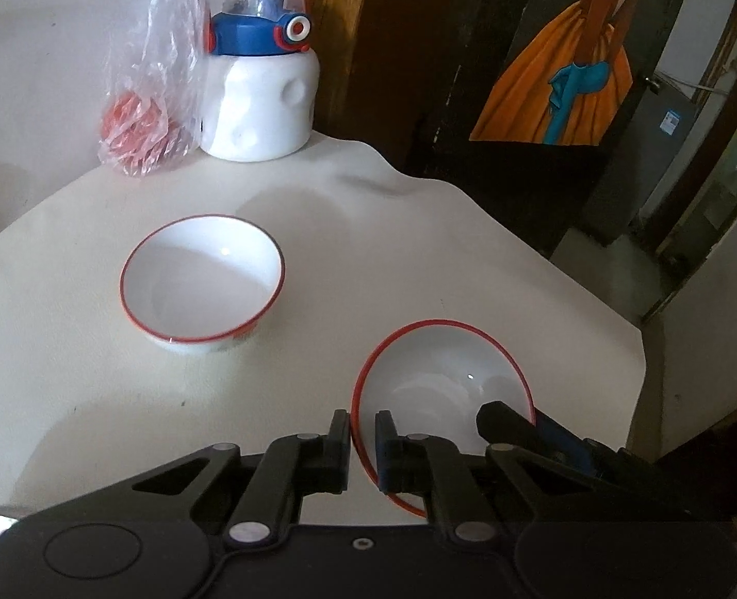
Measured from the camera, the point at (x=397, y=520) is 15.9 cm away.
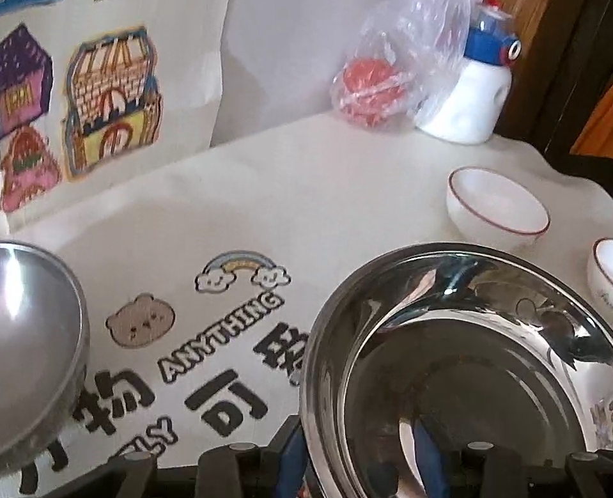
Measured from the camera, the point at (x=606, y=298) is 31.1 cm away.
